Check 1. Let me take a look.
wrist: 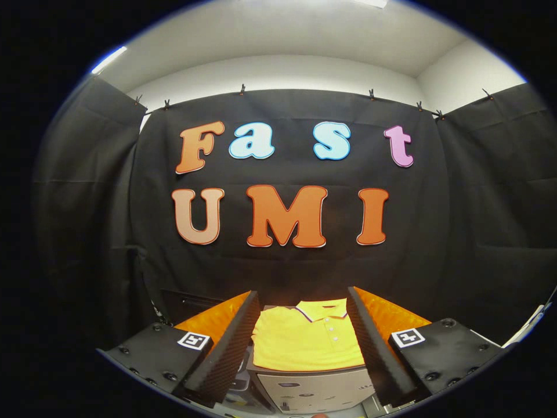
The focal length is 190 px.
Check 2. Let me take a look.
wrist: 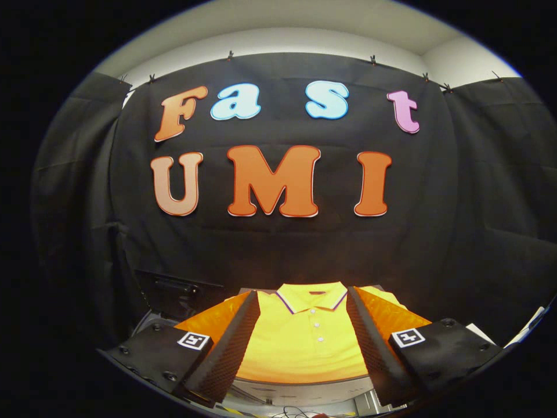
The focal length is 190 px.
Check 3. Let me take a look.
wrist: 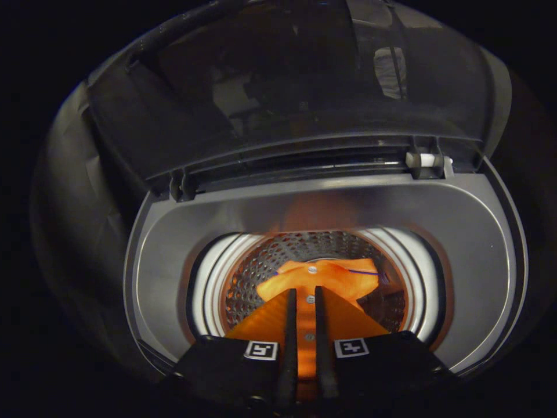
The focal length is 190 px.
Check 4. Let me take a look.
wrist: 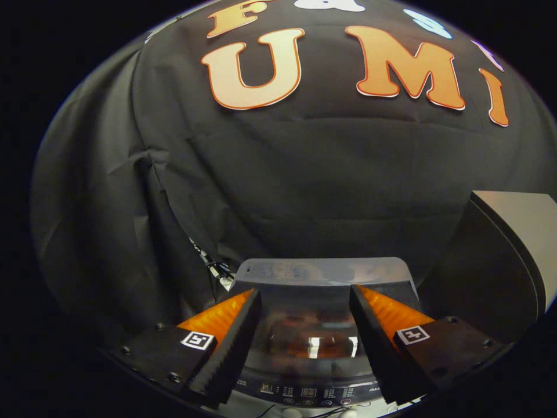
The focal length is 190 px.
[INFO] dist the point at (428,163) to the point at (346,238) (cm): 42
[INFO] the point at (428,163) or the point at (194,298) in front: point at (428,163)
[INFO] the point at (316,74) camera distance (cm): 36
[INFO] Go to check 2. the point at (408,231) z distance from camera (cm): 78
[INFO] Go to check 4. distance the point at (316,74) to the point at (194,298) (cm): 105
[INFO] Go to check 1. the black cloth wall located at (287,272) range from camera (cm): 88
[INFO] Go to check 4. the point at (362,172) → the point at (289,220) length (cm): 31
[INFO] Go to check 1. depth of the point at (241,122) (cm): 95
